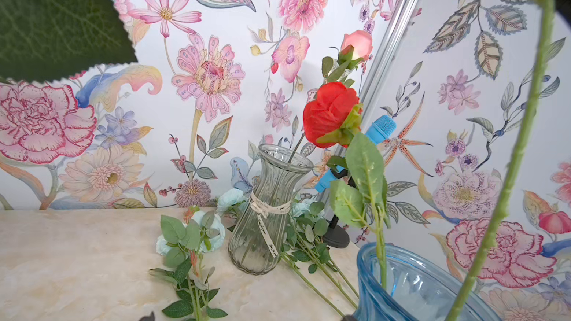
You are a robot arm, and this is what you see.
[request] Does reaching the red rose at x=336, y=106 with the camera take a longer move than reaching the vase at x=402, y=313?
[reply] yes
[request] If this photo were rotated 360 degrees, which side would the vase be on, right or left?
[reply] right
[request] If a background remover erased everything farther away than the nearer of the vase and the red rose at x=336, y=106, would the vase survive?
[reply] yes
